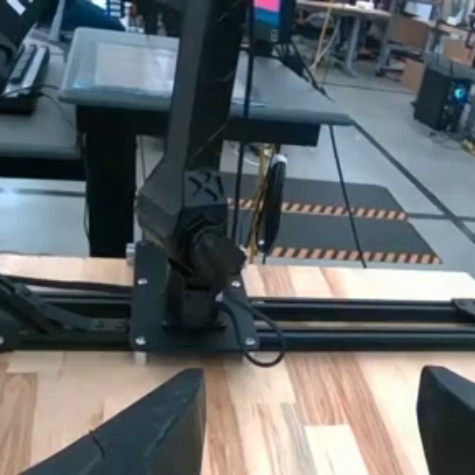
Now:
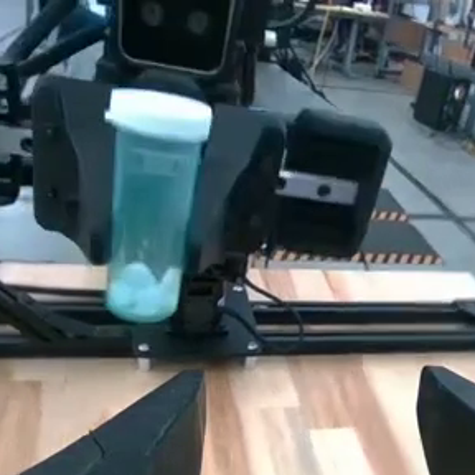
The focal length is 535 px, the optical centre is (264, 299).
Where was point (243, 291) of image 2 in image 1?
[241, 286]
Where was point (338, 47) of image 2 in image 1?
[340, 44]
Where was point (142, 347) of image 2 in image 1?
[139, 340]
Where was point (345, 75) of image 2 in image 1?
[346, 72]
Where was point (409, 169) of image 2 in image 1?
[409, 167]
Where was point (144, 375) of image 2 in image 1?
[141, 369]
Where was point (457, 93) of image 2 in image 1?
[458, 92]
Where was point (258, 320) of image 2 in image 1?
[255, 316]
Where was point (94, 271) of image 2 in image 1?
[90, 263]
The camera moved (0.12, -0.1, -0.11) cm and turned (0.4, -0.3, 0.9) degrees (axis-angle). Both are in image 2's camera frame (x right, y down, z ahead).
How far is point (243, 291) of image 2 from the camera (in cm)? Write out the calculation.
Same point in image 1: (241, 286)
Lens distortion: small
With the camera's turn undone = (241, 286) rotated by (-0.4, 0.3, -0.9) degrees = (244, 290)
Shift in x = 244 − 243 = 1 px, too small to triangulate
Depth by eye ≈ 61.4 cm
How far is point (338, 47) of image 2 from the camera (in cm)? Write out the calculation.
Same point in image 1: (340, 44)
Lens distortion: small
With the camera's turn undone = (340, 44) rotated by (-0.4, 0.3, -0.9) degrees = (339, 47)
Shift in x = 339 − 338 = 1 px, too small to triangulate
Depth by eye ≈ 565.4 cm
